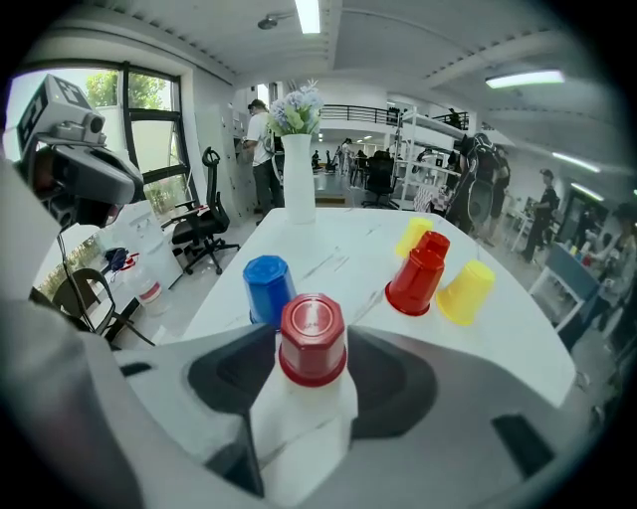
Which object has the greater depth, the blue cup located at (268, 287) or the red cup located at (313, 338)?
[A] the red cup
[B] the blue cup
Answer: [B]
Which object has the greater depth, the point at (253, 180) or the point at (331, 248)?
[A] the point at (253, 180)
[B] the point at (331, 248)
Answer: [A]
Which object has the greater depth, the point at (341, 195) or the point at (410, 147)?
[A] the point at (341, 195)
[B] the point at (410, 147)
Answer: [A]
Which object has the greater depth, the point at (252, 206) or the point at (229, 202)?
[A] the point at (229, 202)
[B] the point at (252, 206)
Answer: [B]
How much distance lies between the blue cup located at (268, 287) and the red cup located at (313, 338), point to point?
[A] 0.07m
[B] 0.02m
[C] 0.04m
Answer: [A]
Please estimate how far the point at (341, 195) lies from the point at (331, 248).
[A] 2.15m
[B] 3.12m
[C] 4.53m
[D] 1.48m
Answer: [B]
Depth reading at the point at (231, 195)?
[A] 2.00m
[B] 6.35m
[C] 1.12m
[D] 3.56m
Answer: [A]
